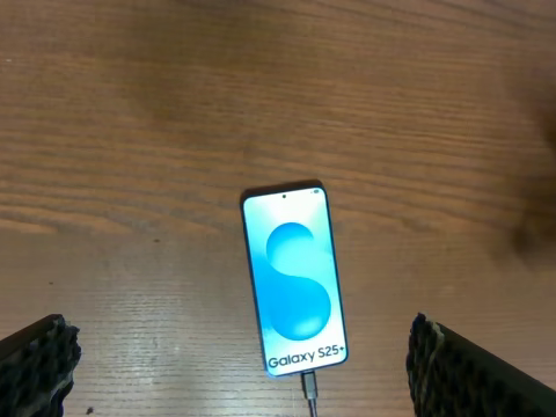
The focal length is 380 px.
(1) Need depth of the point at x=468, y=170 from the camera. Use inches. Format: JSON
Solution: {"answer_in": 15}
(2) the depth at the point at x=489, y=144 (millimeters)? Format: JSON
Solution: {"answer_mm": 378}
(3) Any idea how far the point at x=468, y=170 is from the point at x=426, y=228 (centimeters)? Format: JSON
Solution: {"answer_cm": 7}
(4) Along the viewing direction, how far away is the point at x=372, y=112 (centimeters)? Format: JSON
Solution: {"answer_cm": 35}
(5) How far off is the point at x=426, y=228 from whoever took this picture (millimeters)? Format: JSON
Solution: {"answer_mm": 362}
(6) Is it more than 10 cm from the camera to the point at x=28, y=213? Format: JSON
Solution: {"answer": true}
